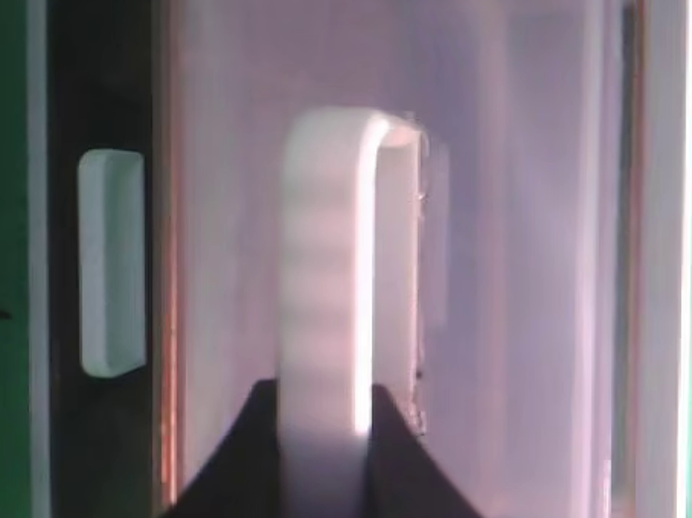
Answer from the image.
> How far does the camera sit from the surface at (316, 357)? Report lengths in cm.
9.4 cm.
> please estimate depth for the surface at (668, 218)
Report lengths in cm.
27.2 cm.
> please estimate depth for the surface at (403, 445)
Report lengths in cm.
9.5 cm.
